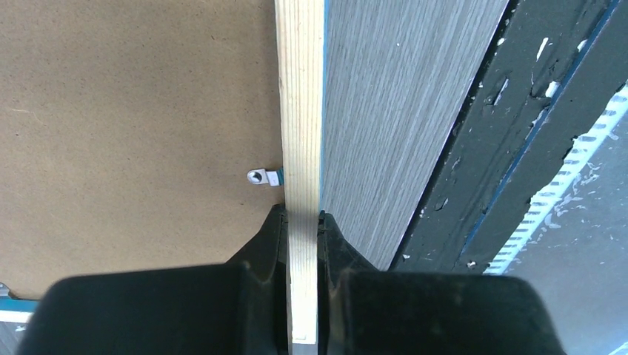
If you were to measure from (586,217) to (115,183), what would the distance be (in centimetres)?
40.8

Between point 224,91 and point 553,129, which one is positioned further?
point 553,129

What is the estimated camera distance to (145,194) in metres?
0.211

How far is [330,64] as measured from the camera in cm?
18.7

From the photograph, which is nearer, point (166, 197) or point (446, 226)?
point (166, 197)

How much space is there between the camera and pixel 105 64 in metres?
0.158

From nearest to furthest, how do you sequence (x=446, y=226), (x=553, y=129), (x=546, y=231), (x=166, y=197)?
(x=166, y=197), (x=553, y=129), (x=446, y=226), (x=546, y=231)

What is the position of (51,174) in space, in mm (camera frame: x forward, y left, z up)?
(193, 160, 2)

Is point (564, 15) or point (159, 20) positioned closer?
point (159, 20)

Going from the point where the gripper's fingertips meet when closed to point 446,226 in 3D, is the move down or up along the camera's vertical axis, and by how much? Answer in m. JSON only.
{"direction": "down", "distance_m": 0.025}

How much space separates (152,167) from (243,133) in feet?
0.203

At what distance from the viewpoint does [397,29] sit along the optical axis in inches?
7.10

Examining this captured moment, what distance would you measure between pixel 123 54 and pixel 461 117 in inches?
8.21

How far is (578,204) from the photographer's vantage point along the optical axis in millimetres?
295

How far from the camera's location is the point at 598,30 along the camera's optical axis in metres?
0.196

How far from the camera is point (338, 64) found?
0.188m

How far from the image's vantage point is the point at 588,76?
0.214 meters

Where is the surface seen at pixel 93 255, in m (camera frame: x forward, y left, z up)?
(0.241, 0.168, -0.059)

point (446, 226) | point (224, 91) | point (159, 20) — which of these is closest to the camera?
point (159, 20)

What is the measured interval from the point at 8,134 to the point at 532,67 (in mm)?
316

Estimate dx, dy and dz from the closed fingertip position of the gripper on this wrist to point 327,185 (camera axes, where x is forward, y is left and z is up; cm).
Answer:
(9.2, -1.3, 1.3)

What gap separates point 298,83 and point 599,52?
0.714 ft

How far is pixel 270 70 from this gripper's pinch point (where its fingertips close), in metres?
0.084

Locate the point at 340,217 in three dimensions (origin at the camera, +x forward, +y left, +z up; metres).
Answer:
(0.263, -0.022, -0.032)

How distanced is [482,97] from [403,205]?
0.329ft

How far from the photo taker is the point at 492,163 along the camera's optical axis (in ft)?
0.820

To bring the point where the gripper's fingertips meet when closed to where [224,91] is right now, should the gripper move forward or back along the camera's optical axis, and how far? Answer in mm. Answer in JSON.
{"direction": "forward", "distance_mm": 27}
